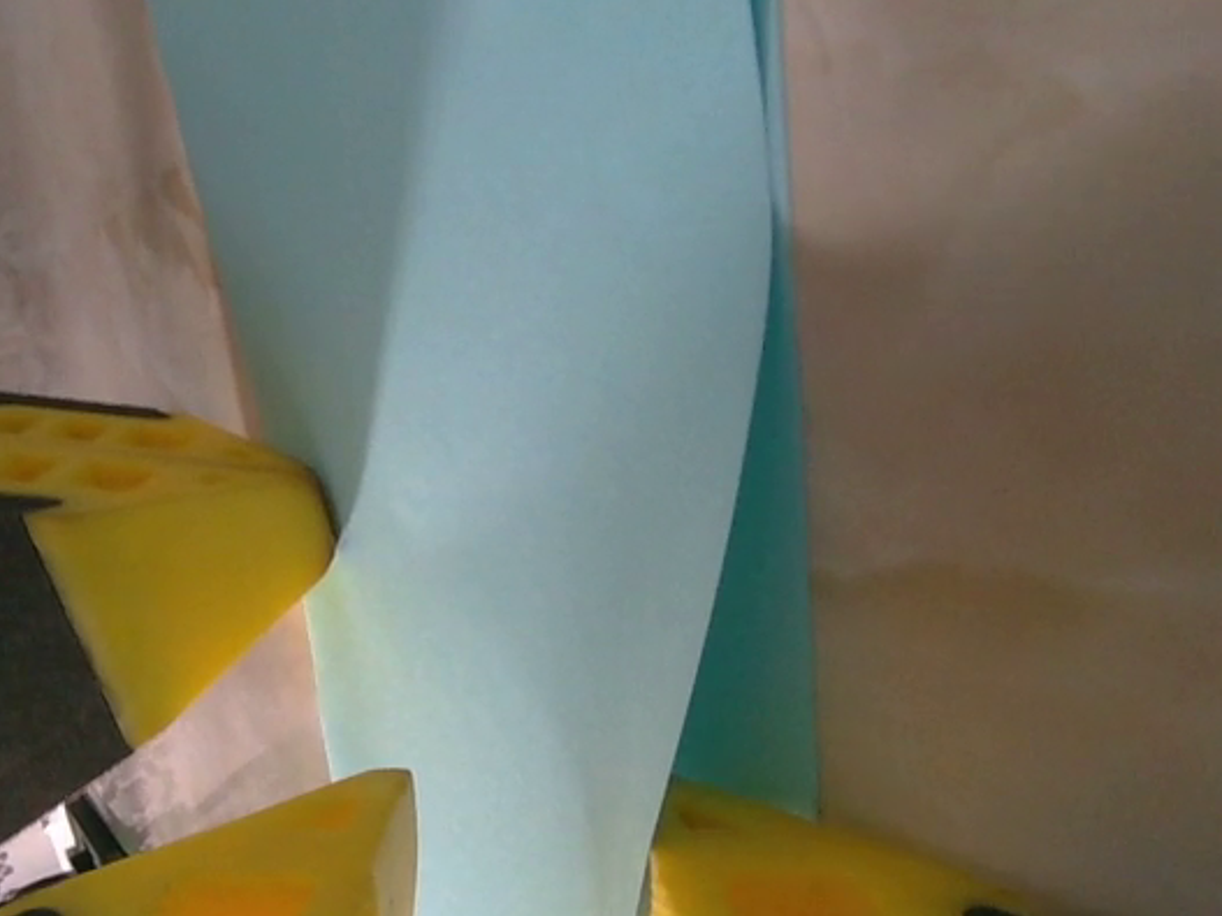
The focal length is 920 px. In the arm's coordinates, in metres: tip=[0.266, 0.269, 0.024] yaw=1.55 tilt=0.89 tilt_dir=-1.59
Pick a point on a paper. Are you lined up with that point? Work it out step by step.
Paper: pixel (471, 124)
Where the gripper would land if it went straight down: (615, 753)
Gap right in the picture ≈ -0.022 m
Gap up in the picture ≈ 0.064 m
Picture right, in the arm's axes = (cos(yaw), sin(yaw)) = (cos(1.55), sin(1.55)) = (0.021, 1.000)
Picture up, in the arm's axes = (-sin(yaw), cos(yaw)) = (-1.000, 0.021)
Move = gap right × picture right + gap up × picture up = -0.022 × (0.021, 1.000) + 0.064 × (-1.000, 0.021) = (-0.064, -0.021) m
New position = tip + move = (0.266, 0.269) + (-0.064, -0.021) = (0.202, 0.248) m
Distance to move = √((-0.064)² + (-0.021)²) = 0.067 m
Lined up (within 0.02 m)? 0.067 ≥ 0.02, so no
